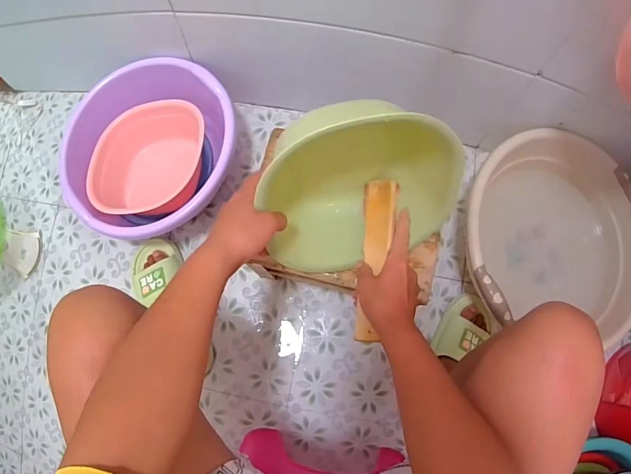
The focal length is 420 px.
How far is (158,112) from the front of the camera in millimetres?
705

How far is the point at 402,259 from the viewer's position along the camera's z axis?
47.5cm

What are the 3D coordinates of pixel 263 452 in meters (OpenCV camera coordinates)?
(-0.093, 0.374, 0.668)

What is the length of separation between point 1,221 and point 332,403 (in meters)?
0.890

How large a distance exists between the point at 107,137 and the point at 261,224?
0.481m

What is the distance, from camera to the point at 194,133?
720 millimetres

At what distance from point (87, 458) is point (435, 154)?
1.478 feet

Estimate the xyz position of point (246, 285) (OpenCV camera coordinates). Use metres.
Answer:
(-0.134, 0.093, 0.813)

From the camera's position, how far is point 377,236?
534mm

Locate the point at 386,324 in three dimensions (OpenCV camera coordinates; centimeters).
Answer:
(7.4, 9.0, 42.8)

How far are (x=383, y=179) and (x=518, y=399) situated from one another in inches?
13.23

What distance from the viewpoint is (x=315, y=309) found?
2.648 ft

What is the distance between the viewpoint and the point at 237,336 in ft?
2.581

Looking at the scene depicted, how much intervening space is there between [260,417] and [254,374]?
8.5 centimetres

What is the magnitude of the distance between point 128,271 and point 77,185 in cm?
21.6

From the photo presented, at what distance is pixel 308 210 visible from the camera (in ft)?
1.863

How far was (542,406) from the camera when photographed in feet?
1.013

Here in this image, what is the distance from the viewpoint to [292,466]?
2.126 ft
